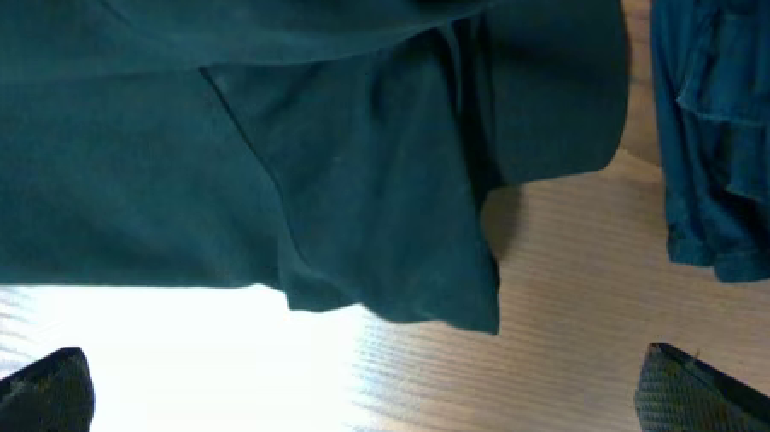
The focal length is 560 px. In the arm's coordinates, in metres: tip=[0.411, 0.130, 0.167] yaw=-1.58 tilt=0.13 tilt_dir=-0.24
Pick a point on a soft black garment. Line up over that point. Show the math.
Soft black garment: pixel (178, 86)
Where the gripper would land: (351, 181)
Error right in the picture ~ -0.073 m
Error up in the picture ~ 0.033 m
Picture right, in the arm's axes = (cos(yaw), sin(yaw)) = (cos(-1.58), sin(-1.58)) = (-0.009, -1.000)
Picture up, in the arm's axes = (-sin(yaw), cos(yaw)) = (1.000, -0.009)
Move = error right * picture right + error up * picture up = -0.073 * (-0.009, -1.000) + 0.033 * (1.000, -0.009) = (0.034, 0.073) m
New position = tip + move = (0.411, 0.130) + (0.034, 0.073) = (0.445, 0.203) m
Distance to move = sqrt(0.034**2 + 0.073**2) = 0.081 m
Lined up already (within 0.02 m)? 0.081 >= 0.02, so no
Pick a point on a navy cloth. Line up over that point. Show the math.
Navy cloth: pixel (769, 217)
Where the gripper would land: (351, 181)
Error right in the picture ~ 0.184 m
Error up in the picture ~ -0.021 m
Picture right, in the arm's axes = (cos(yaw), sin(yaw)) = (cos(-1.58), sin(-1.58)) = (-0.009, -1.000)
Picture up, in the arm's axes = (-sin(yaw), cos(yaw)) = (1.000, -0.009)
Move = error right * picture right + error up * picture up = 0.184 * (-0.009, -1.000) + (-0.021) * (1.000, -0.009) = (-0.023, -0.184) m
New position = tip + move = (0.411, 0.130) + (-0.023, -0.184) = (0.388, -0.054) m
Distance to move = sqrt((-0.023)**2 + (-0.184)**2) = 0.185 m
Lined up already (within 0.02 m)? 0.185 >= 0.02, so no
